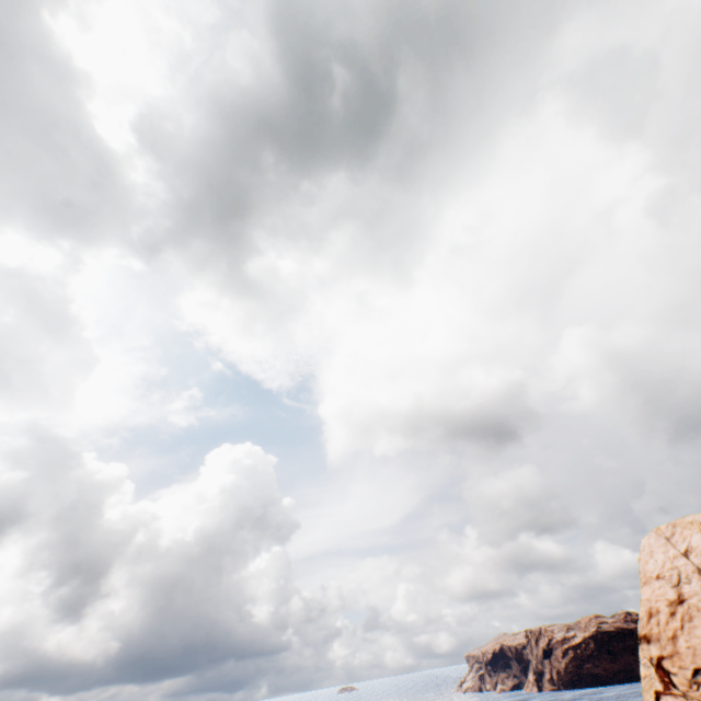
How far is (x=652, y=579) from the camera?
71875 mm

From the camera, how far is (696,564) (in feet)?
218

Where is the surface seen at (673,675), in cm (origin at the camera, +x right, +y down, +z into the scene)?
(5683, 5722, 6175)

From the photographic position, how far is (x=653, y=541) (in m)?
75.8

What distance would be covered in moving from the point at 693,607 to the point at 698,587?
354cm

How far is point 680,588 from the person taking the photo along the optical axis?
67.1 metres

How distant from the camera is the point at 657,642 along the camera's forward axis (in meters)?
65.6

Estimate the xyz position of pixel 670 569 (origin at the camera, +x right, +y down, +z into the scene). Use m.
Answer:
(63.93, 43.60, 69.94)

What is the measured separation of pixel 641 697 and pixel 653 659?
28.3 meters

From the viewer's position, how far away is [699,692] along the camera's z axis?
57906 mm

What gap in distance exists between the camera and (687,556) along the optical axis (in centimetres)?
6831

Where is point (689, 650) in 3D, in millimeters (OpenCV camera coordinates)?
(59694, 52750, 61719)

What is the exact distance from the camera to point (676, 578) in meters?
68.4

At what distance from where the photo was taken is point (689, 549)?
68688mm
